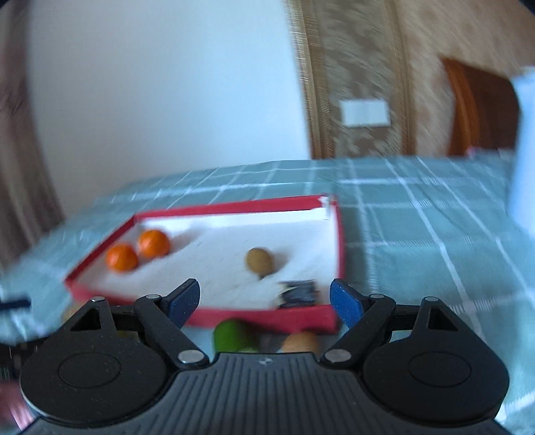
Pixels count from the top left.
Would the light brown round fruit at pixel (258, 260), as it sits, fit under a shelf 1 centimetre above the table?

No

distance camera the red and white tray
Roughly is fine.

32 centimetres

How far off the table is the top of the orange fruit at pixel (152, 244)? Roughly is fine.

4 centimetres

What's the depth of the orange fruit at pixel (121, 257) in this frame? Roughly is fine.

28 centimetres

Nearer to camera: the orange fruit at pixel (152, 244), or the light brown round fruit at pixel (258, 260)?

The light brown round fruit

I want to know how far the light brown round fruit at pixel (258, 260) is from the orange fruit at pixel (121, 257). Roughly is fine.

18 centimetres

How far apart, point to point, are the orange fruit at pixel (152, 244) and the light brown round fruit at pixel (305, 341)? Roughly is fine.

23 centimetres

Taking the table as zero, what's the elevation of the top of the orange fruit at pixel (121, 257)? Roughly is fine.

4 centimetres

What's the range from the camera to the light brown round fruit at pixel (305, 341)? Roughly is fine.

15 centimetres

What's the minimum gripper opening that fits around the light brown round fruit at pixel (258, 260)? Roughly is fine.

3 centimetres

